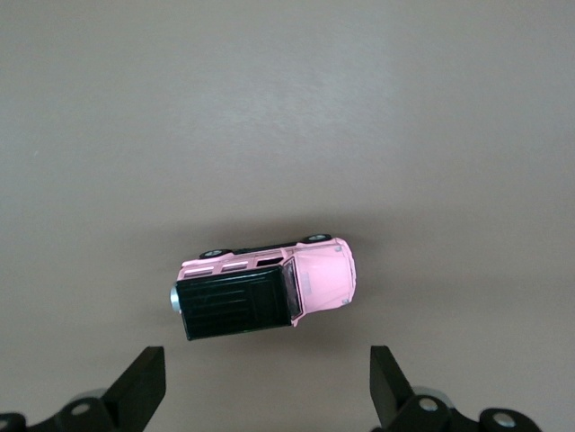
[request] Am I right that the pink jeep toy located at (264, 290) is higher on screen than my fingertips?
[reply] yes
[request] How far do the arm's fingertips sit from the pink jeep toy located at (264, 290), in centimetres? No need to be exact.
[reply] approx. 6 centimetres
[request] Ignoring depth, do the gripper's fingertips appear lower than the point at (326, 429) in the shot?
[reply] no
